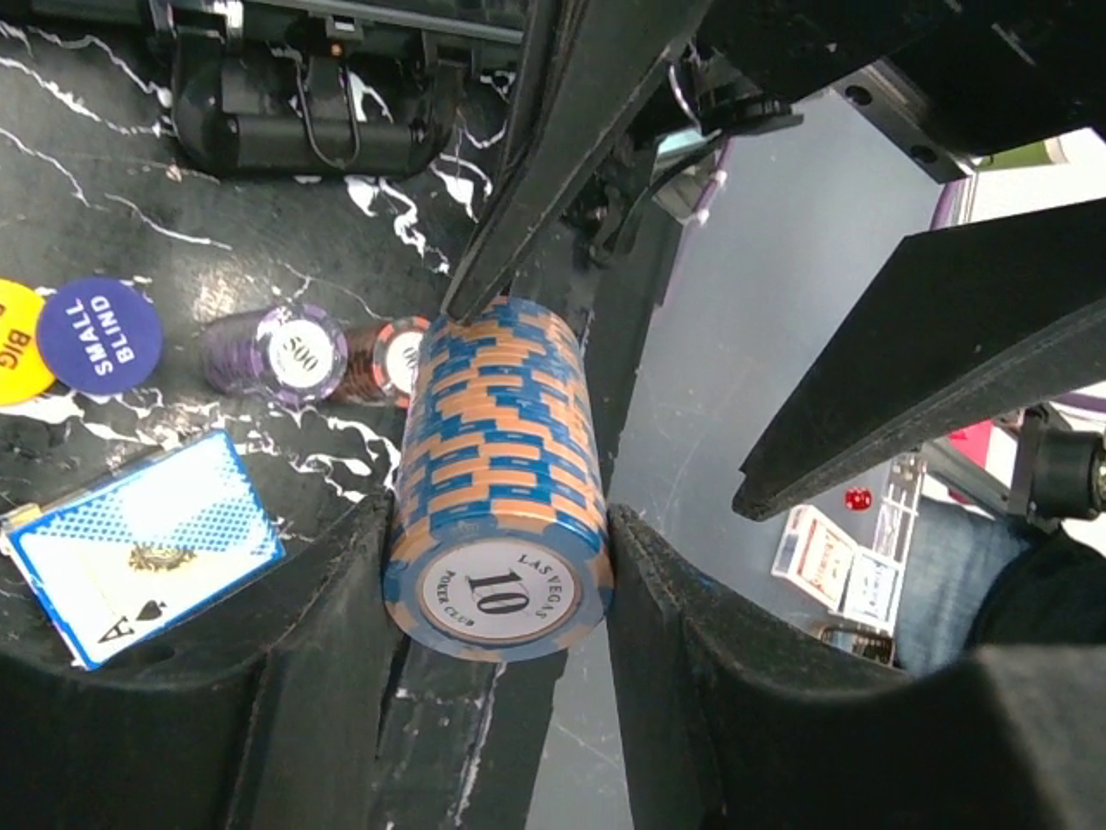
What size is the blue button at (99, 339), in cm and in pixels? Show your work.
Physical span ≈ 4.7 cm
Opposite edges: (99, 277), (99, 393)
Apparent span = 393 − 277 = 116 px
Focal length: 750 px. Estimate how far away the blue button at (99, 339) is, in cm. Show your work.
Depth = focal length × physical span ÷ apparent span = 750 × 4.7 ÷ 116 = 30.4 cm
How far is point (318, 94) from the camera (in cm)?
34.1
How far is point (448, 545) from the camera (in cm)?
11.9
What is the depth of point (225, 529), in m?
0.324
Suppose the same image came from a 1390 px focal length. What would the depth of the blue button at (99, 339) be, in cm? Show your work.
Depth = focal length × physical span ÷ apparent span = 1390 × 4.7 ÷ 116 = 56.3 cm
